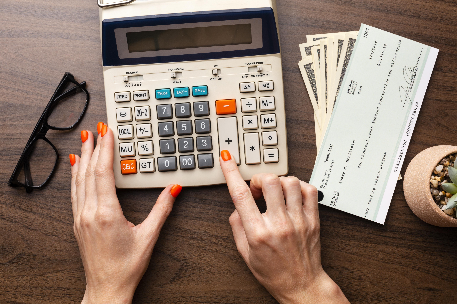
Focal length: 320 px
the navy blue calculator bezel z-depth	13in
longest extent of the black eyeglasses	5in
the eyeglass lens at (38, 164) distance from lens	14in
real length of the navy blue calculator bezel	7in
